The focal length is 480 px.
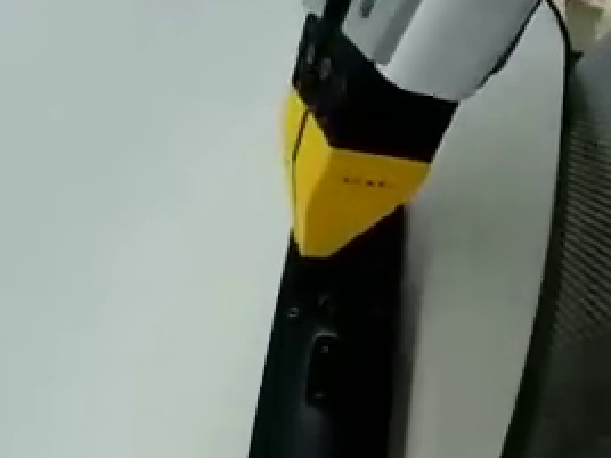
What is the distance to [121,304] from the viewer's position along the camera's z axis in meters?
0.160

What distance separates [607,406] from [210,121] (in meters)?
0.192

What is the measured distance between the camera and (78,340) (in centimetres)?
15.2

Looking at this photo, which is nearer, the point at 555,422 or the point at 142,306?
the point at 555,422

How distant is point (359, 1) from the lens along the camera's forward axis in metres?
0.091

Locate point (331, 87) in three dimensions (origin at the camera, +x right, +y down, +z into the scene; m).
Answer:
(0.006, -0.032, 0.106)

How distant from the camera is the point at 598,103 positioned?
191 mm

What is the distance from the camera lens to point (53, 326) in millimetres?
155

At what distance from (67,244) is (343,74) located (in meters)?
0.134

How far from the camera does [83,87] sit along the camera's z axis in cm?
23.9

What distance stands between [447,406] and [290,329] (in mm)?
54

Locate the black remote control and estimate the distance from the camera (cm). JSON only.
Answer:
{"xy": [308, 438], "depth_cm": 11.5}

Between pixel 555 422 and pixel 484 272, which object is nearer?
pixel 555 422

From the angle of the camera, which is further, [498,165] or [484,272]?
[498,165]

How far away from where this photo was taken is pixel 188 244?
173mm

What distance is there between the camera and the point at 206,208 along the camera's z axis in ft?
0.600

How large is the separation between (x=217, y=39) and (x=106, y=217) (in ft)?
0.426

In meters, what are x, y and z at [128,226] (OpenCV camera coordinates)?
(-0.069, -0.002, 0.180)
